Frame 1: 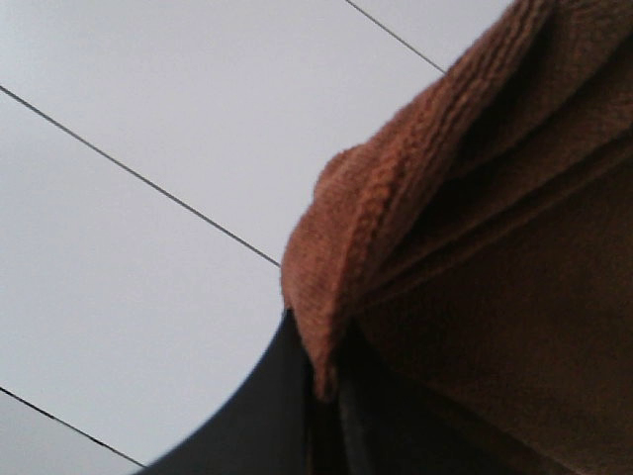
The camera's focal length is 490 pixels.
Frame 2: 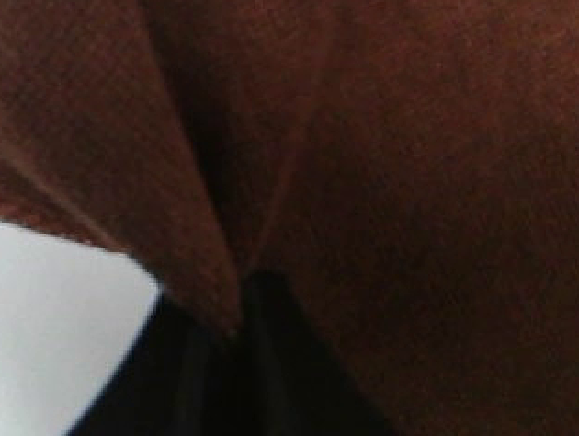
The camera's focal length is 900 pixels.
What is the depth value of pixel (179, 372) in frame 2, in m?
0.092

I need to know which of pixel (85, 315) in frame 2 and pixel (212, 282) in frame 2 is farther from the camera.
pixel (85, 315) in frame 2

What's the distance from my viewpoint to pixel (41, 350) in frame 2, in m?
0.244

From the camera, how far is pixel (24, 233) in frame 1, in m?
0.556

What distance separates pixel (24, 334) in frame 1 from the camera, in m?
0.585

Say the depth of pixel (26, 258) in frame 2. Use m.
0.250

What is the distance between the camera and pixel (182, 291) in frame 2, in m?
0.108

